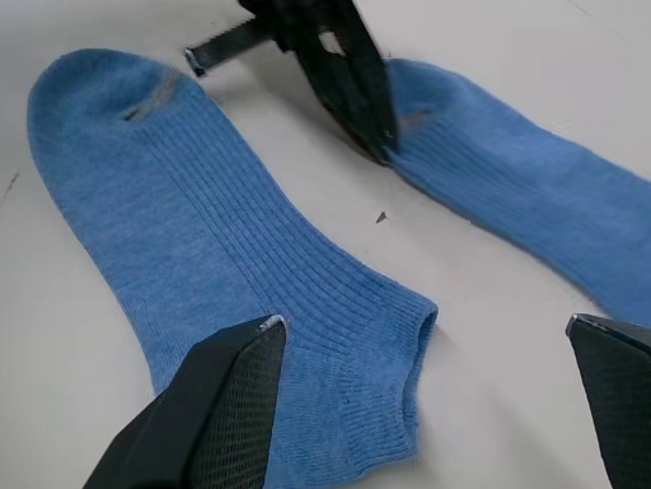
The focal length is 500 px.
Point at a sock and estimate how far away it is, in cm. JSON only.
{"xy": [201, 248], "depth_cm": 19.1}
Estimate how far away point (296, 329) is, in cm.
17.9
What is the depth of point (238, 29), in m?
0.226
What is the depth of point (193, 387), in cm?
7.0
